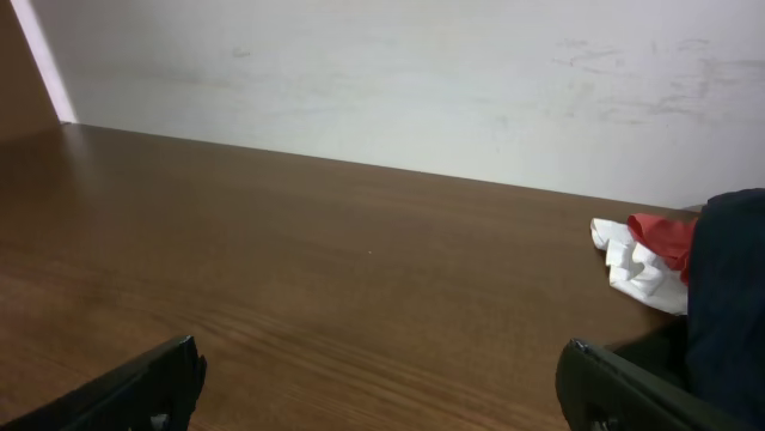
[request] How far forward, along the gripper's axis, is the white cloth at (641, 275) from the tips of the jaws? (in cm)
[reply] Approximately 25.2 centimetres
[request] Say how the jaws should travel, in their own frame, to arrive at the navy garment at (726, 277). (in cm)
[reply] 28.3 centimetres right; 10.6 centimetres down; 19.5 centimetres forward
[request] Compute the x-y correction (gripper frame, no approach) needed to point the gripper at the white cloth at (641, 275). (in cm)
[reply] 25.8 centimetres right; 14.2 centimetres down
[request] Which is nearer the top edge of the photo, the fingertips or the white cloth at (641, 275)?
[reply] The white cloth at (641, 275)
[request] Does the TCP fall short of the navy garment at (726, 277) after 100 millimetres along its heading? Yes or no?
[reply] Yes
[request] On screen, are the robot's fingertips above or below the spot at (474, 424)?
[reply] Above
